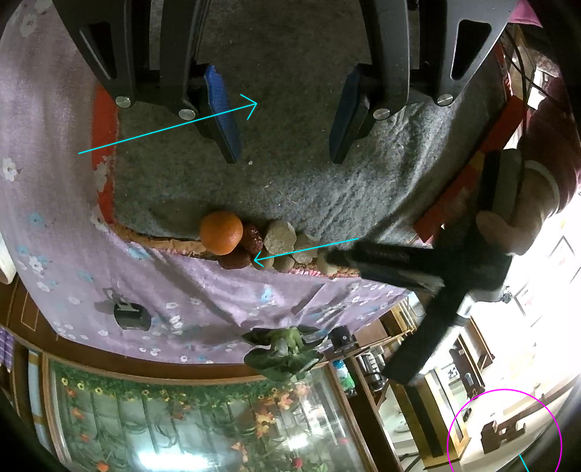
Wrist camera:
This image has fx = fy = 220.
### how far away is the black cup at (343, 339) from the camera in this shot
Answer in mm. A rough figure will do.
Approximately 522 mm

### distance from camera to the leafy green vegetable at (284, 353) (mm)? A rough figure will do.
Approximately 333 mm

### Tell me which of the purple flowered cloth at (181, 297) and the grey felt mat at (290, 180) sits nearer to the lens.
The grey felt mat

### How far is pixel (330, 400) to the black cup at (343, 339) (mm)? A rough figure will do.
Approximately 1133 mm

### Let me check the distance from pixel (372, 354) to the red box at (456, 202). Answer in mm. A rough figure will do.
Approximately 1920 mm

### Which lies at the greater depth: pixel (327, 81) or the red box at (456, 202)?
The red box at (456, 202)

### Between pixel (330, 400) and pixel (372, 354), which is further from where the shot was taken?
Pixel (372, 354)

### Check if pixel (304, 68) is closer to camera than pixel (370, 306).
Yep

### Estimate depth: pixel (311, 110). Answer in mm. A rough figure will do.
Approximately 142 mm

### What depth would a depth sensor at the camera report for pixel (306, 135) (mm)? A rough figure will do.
Approximately 155 mm

